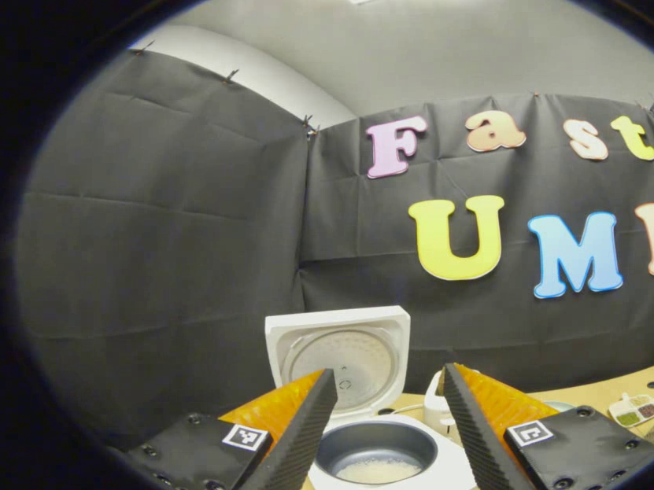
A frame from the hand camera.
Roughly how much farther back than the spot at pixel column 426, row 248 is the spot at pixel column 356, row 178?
29.2 centimetres

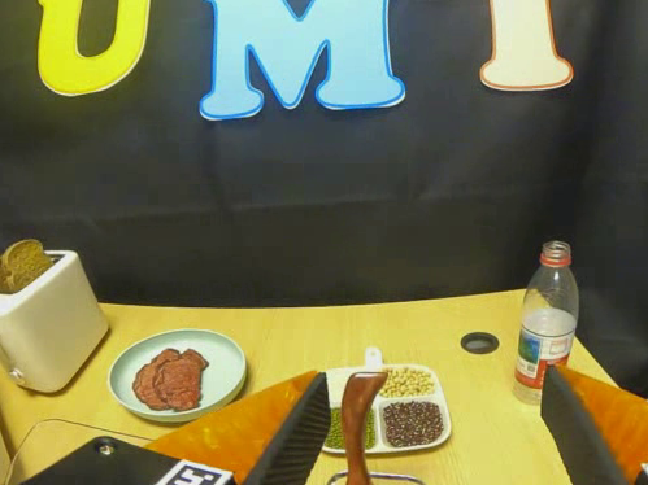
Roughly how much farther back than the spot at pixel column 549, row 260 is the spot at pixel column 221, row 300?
44.3 centimetres

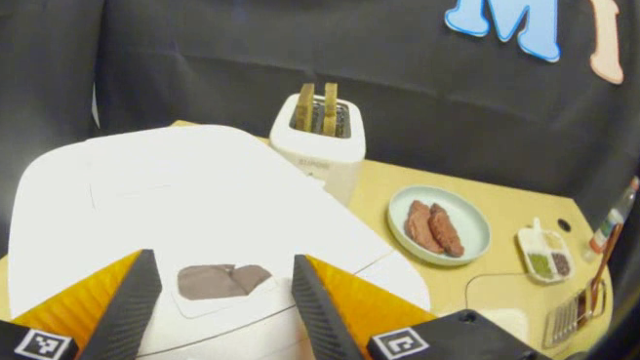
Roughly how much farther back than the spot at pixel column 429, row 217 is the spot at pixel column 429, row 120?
18.0 centimetres

